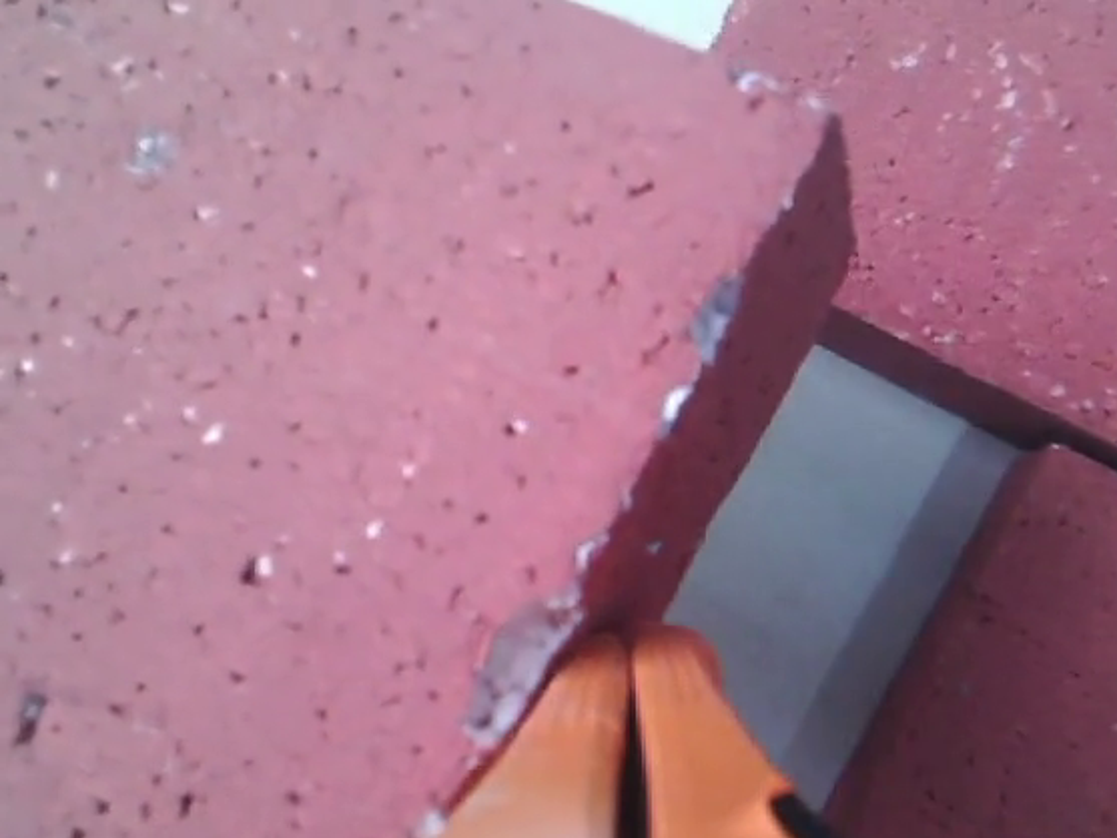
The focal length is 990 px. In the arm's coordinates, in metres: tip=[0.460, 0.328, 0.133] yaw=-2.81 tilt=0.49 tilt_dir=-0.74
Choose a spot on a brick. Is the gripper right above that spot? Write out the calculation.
Brick: at (376, 281)
Going straight down, the gripper lands at: (760, 599)
Offset right in the picture ~ -0.029 m
Offset up in the picture ~ 0.050 m
Picture right, in the arm's axes = (cos(yaw), sin(yaw)) = (cos(-2.81), sin(-2.81)) = (-0.946, -0.326)
Picture up, in the arm's axes = (-sin(yaw), cos(yaw)) = (0.326, -0.946)
Move = offset right * picture right + offset up * picture up = -0.029 * (-0.946, -0.326) + 0.050 * (0.326, -0.946) = (0.044, -0.038) m
Target = tip + move = (0.460, 0.328) + (0.044, -0.038) = (0.504, 0.290) m
Length of the move = sqrt(0.044**2 + (-0.038)**2) = 0.058 m
Lined up (within 0.02 m)? 0.058 >= 0.02, so no
